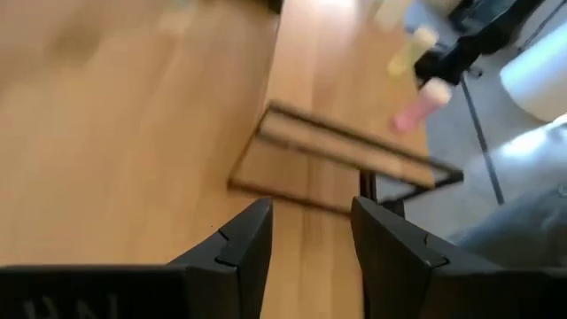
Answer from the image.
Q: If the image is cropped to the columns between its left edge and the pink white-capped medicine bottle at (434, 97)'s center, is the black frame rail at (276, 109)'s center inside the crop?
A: yes
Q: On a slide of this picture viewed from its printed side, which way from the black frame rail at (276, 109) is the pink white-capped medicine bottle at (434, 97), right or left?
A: right
